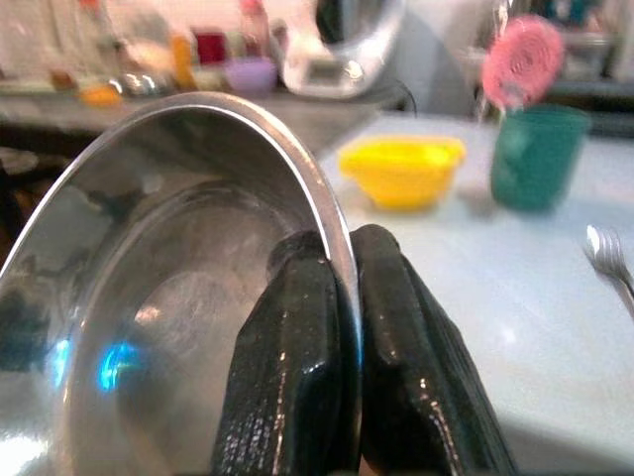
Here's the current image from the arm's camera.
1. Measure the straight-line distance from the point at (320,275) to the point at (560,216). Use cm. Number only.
41.4
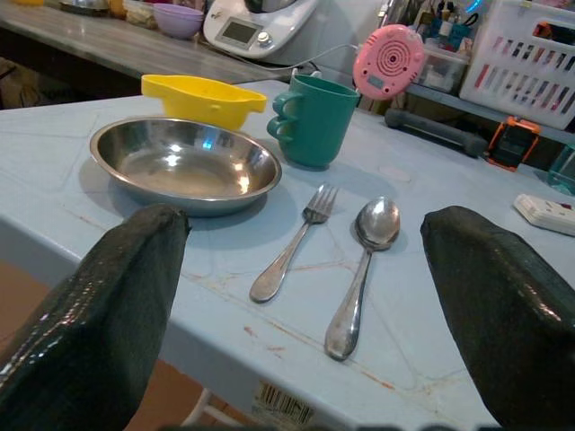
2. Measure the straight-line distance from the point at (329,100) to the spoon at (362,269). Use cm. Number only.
19.1
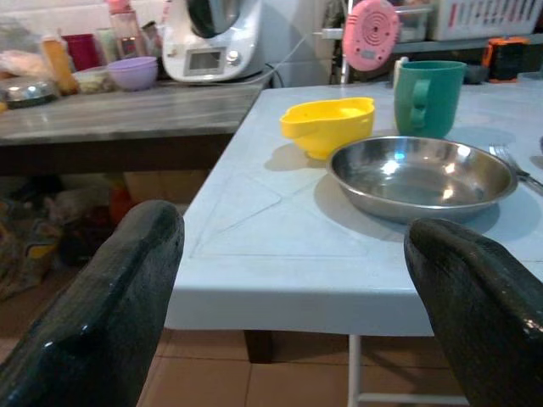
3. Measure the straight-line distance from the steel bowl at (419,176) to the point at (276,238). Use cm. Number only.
17.0
